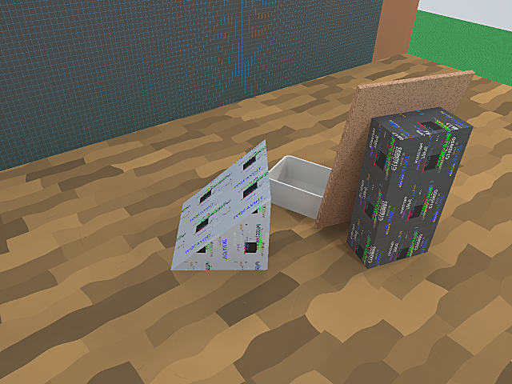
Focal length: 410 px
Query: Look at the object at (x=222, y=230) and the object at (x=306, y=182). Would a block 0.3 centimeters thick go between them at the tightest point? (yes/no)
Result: Yes
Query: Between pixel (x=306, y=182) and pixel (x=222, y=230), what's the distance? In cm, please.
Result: 19.4
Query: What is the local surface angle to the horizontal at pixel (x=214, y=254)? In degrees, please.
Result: 90
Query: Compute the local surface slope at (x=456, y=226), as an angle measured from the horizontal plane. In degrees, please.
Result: 0
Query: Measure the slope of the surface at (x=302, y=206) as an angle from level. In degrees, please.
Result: 90
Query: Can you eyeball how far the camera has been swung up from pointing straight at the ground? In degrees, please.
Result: 54
